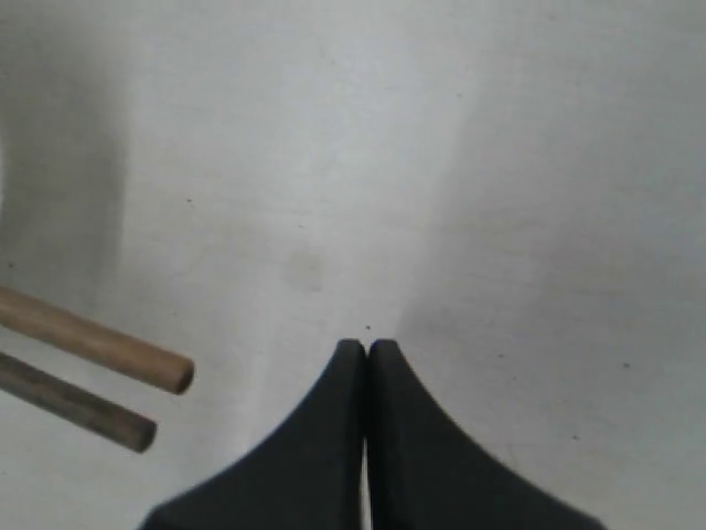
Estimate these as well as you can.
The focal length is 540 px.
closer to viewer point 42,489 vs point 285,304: Point 285,304
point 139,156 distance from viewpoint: 0.16 m
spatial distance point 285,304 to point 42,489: 0.12 m
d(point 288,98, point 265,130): 0.01 m
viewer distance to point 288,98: 0.15 m
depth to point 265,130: 0.15 m
